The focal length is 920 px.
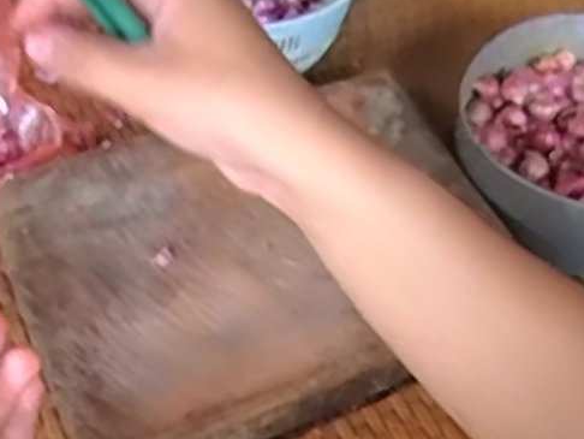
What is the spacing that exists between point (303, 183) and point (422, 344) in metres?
0.097

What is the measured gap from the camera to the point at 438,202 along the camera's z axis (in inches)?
16.41

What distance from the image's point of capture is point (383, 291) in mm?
428

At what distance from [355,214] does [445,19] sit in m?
0.419

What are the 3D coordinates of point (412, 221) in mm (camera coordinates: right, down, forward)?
(55, 1, 413)

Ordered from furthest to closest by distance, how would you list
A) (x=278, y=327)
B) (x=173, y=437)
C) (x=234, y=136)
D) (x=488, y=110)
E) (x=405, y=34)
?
(x=405, y=34) > (x=488, y=110) > (x=278, y=327) > (x=173, y=437) > (x=234, y=136)

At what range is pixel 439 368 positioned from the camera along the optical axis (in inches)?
17.14

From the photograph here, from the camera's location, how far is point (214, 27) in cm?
39.9

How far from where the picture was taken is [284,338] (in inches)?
20.76

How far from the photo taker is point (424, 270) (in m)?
0.418

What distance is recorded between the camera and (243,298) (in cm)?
55.2

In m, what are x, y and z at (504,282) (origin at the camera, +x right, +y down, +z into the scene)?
(0.097, 0.029, 0.415)

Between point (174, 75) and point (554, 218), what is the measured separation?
0.934 ft

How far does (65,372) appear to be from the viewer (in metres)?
0.506

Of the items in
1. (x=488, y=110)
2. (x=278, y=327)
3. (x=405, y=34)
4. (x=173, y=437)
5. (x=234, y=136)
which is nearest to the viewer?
(x=234, y=136)

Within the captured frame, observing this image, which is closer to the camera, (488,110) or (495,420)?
(495,420)

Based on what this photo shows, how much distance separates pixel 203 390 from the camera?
0.504 metres

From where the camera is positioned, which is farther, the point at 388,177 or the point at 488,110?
the point at 488,110

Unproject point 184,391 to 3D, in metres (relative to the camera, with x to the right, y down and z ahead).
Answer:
(-0.058, 0.094, 0.504)

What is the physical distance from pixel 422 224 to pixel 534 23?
12.64 inches

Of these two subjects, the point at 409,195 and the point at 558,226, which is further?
the point at 558,226

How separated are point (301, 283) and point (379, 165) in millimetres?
161

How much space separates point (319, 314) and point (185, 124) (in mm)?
177
